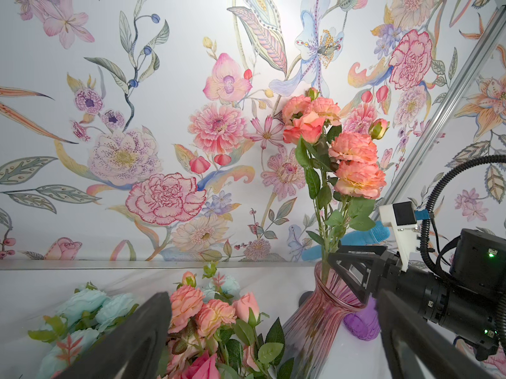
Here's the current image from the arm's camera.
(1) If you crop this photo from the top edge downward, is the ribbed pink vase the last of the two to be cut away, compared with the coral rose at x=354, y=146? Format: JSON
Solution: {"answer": "yes"}
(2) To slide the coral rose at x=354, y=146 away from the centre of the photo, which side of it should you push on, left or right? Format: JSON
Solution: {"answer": "left"}
